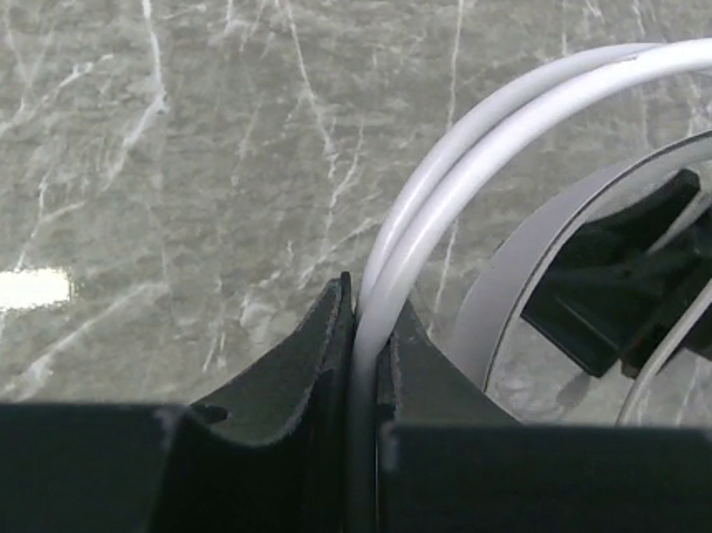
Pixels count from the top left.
1. Checking: how far is the surface at (674, 252) from my camera right now?
Options: 49.3 cm | 77.9 cm | 31.3 cm
31.3 cm
2. The surface at (413, 68): less than 30 cm from camera?
Options: Yes | No
No
3. From where this photo was taken, how far away is the surface at (394, 270)?
Options: 2.5 cm | 5.3 cm | 23.8 cm | 11.2 cm
11.2 cm
4. Quick one: the surface at (351, 369) nearer the lens than the surface at (666, 224)?
Options: No | Yes
Yes
